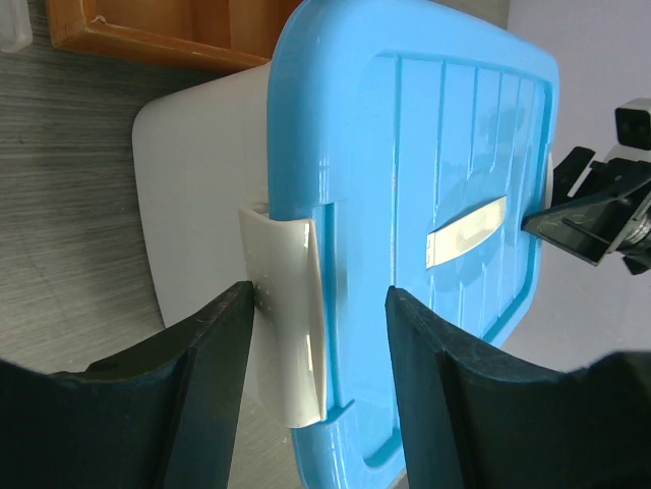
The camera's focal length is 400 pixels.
Prompt: Pixel 50,53 nearer to the lens than pixel 390,60? Write 1 for yes and 0 for no.
Response: 0

Prompt: Which is closer to where the photo was taken from, pixel 224,371 or pixel 72,88?
Response: pixel 224,371

Prompt: How far is pixel 419,413 from me, looking through this camera (centimetres)?
Response: 9.9

Prompt: Guess how far pixel 308,162 is from the lens. (Unit: centimetres)
Response: 12.8

